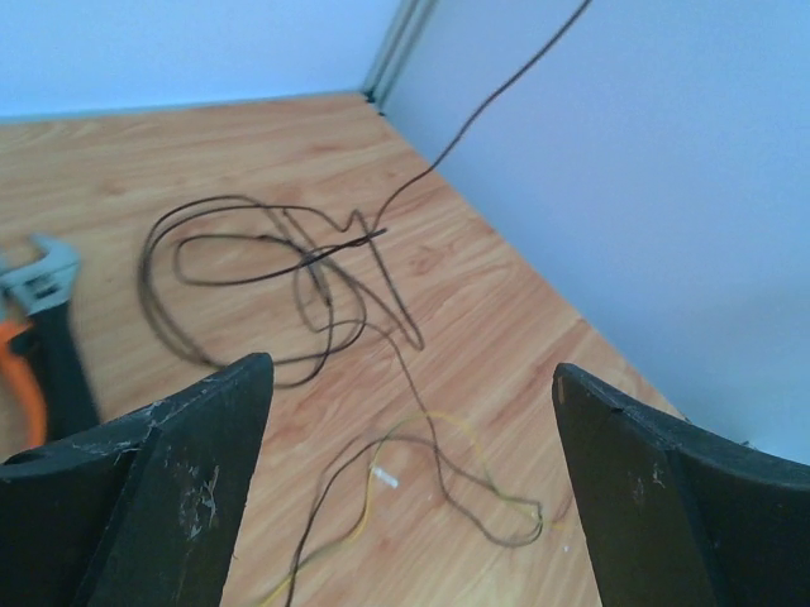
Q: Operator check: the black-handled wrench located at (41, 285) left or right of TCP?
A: left
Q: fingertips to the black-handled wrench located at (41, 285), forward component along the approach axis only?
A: 0.131 m
